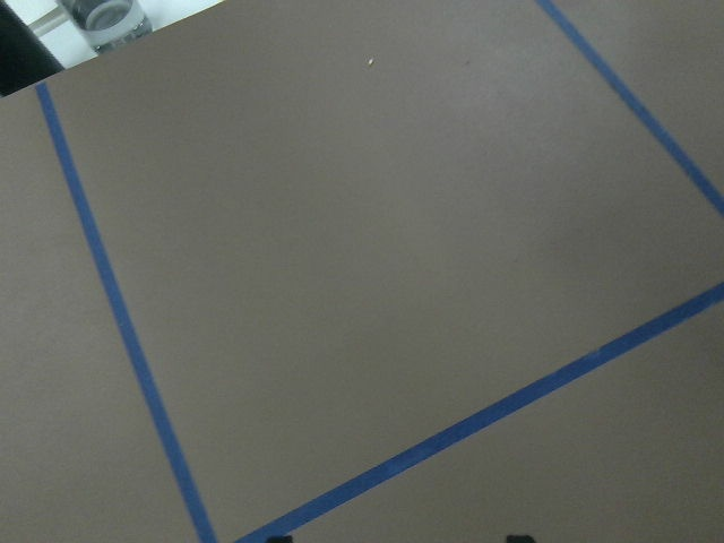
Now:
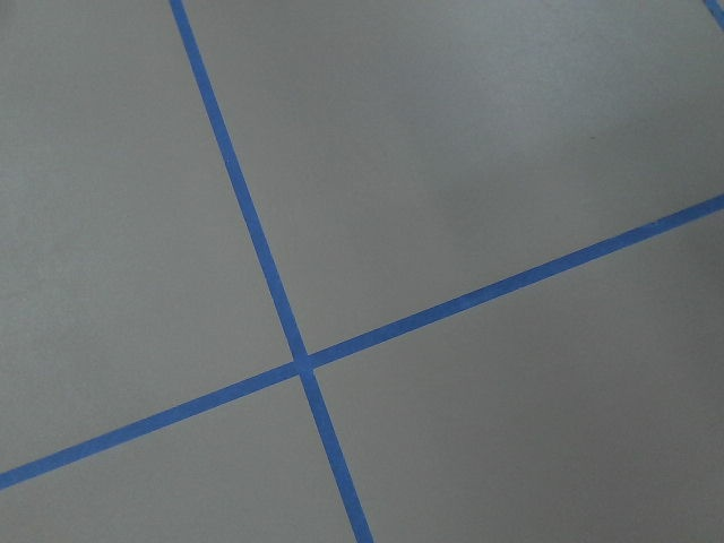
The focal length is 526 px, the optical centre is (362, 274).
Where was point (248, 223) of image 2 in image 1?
[149, 396]
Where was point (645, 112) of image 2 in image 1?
[570, 226]
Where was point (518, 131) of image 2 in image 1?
[436, 262]
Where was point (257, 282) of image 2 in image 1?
[161, 465]
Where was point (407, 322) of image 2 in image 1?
[329, 499]
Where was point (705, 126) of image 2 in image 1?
[636, 235]
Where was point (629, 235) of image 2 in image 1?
[566, 370]
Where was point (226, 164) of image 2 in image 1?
[124, 329]
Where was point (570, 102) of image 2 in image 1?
[489, 223]
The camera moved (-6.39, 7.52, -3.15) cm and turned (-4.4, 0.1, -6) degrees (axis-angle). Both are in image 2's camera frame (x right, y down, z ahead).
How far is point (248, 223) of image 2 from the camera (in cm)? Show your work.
In image 1: (149, 396)
Lens distortion: small
Corrected for the turn = (149, 396) rotated by (4.4, -0.1, 6) degrees = (141, 332)
Shift in y = 332 − 223 = 109 px
Pixels from centre = 332 − 274 = 58 px
Depth = (focal length × move down − pixels from centre × move ahead) / shift = (526 × 7.52 − 58 × (-3.15)) / 109 = (3955.52 − (-182.7)) / 109 = 4138.22 / 109 = 38.0 cm
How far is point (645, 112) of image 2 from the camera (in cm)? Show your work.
In image 1: (570, 226)
Lens distortion: small
Corrected for the turn = (570, 226) rotated by (4.4, -0.1, 6) degrees = (577, 207)
Shift in y = 207 − 112 = 95 px
Pixels from centre = 207 − 274 = -67 px
Depth = (focal length × move down − pixels from centre × move ahead) / shift = (526 × 7.52 − (-67) × (-3.15)) / 95 = (3955.52 − 211.05) / 95 = 3744.47 / 95 = 39.4 cm
